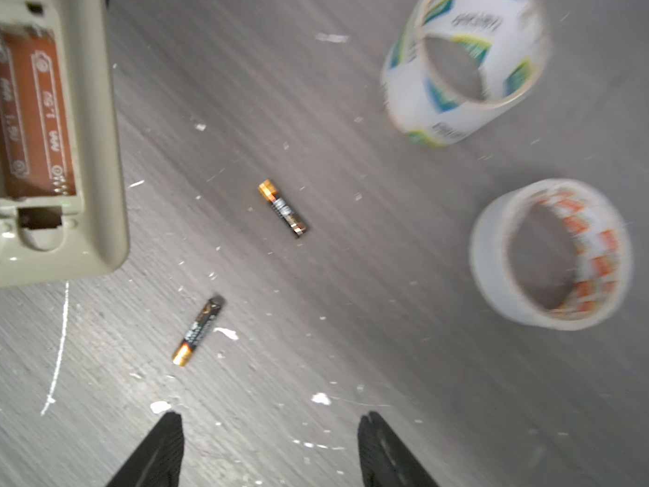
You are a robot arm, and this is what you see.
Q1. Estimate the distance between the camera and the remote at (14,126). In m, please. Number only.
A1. 0.080

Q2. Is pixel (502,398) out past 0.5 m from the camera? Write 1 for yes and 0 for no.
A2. 0

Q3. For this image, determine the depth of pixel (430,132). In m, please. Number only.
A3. 0.229

